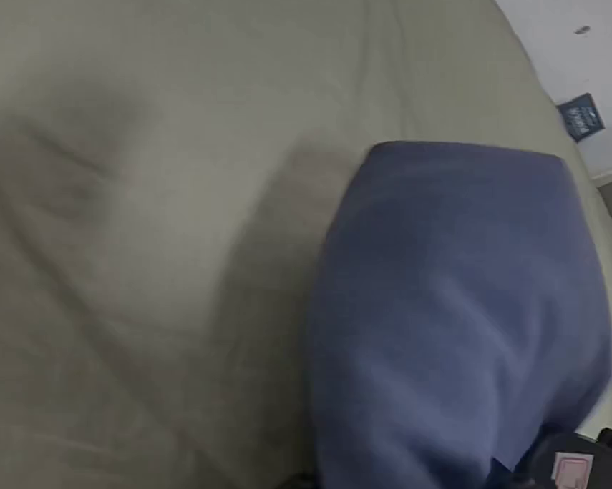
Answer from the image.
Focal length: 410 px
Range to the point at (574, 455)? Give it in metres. Its depth is about 0.117 metres.
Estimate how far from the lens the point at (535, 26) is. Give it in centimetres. Roughly 88.5 centimetres from the viewpoint.
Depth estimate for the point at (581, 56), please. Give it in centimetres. The point at (581, 56) sits about 90.8 centimetres away.
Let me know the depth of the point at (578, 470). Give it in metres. Maybe 0.115 metres.
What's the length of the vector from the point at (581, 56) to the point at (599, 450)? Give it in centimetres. Somewhere around 121.3 centimetres.
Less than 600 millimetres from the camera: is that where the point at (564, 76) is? no
